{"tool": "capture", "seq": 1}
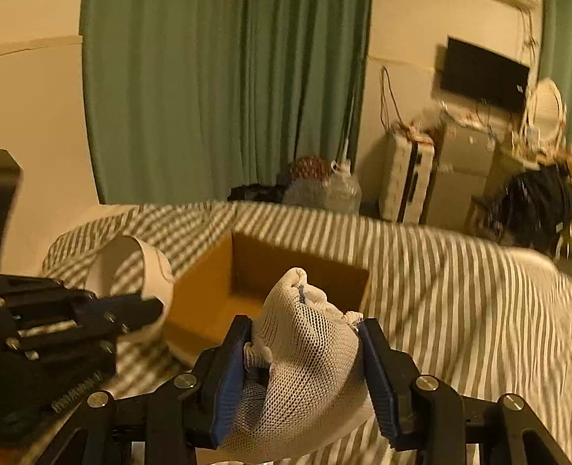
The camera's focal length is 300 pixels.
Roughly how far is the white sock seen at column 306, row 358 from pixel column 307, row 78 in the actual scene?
209.9cm

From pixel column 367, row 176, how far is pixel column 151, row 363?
205.5cm

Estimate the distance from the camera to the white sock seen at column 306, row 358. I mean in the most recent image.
9.3cm

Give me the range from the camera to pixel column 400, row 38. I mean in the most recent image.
165.6cm

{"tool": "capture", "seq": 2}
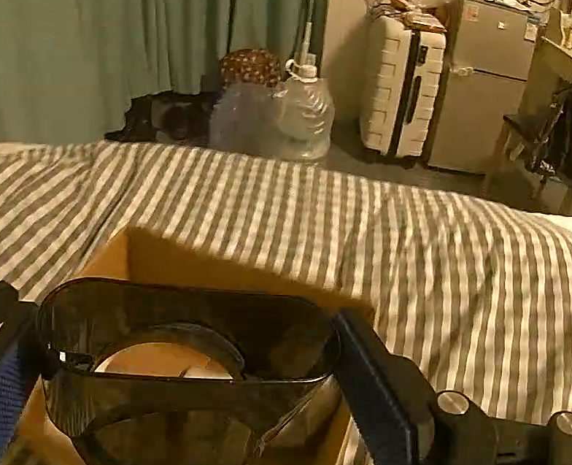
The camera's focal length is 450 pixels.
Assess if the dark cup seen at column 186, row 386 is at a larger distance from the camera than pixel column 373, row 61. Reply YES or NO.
NO

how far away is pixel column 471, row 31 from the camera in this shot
154.3cm

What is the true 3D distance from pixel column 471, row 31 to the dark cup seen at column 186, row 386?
182.7cm

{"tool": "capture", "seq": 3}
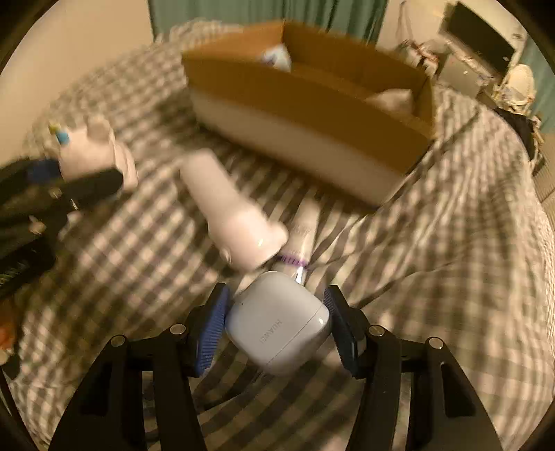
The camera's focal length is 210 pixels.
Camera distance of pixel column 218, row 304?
9.4cm

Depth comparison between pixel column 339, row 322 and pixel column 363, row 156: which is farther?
pixel column 363, row 156

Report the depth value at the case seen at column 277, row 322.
9.3cm

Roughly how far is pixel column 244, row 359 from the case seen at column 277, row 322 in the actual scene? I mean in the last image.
5.5cm

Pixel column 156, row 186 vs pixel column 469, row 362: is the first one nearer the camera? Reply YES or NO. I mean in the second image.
NO

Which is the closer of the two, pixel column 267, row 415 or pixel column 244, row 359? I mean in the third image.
pixel column 267, row 415

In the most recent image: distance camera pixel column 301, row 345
8.8cm

